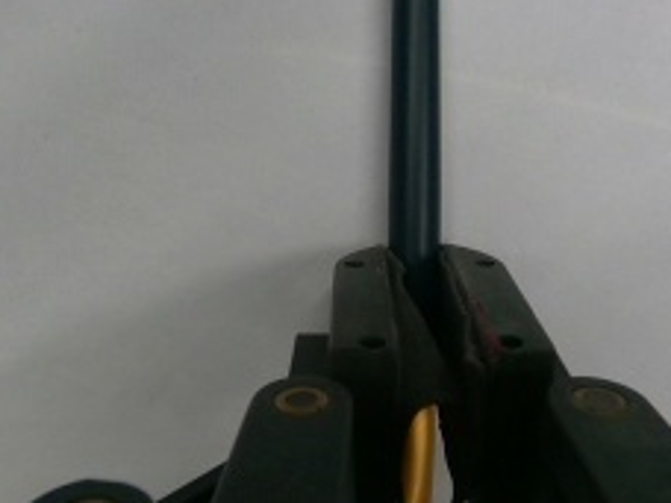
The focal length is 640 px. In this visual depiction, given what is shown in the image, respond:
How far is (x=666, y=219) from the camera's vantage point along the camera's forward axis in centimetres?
10.6

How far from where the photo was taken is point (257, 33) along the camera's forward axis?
0.322 ft

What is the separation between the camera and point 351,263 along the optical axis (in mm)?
95

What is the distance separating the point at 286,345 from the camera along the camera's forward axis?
10.4 centimetres

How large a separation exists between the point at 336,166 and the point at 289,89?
14mm

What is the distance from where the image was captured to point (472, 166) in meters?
0.103

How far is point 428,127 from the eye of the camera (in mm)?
100

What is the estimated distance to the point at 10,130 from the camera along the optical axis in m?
0.097

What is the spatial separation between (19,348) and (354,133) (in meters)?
0.063

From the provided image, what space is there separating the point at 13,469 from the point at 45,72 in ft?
0.206

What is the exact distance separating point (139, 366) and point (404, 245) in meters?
0.047

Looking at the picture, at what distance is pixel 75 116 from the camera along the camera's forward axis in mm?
98

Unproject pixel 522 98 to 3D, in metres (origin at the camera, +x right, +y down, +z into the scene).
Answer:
(0.030, -0.024, 0.102)

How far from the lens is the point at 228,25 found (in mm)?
98

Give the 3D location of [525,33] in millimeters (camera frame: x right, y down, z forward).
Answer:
(30, -34, 101)

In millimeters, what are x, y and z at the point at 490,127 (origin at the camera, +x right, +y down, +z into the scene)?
(25, -20, 102)
